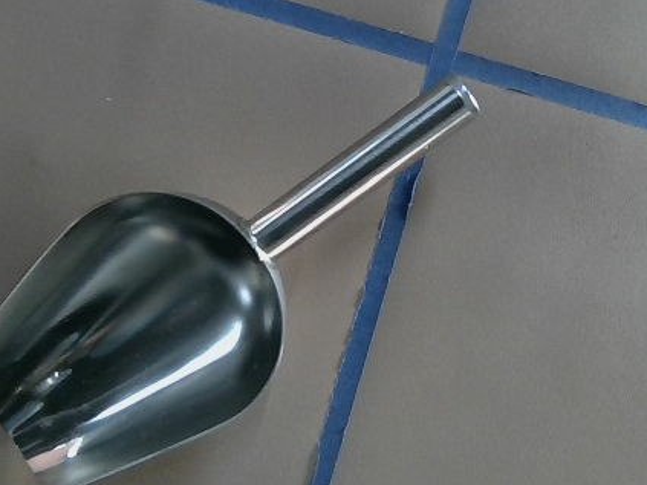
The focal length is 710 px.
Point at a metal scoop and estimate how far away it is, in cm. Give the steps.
Pixel: (138, 335)
Edge pixels: (10, 436), (449, 81)
Size in the image = sqrt((449 - 10)^2 + (436 - 81)^2) = 565 px
Real size: about 22.9 cm
Distance = focal length * real size / size in the image = 710 * 22.9 / 565 = 28.8 cm
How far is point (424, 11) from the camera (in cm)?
30.3
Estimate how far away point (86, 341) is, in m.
0.284
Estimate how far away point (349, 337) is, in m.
0.311
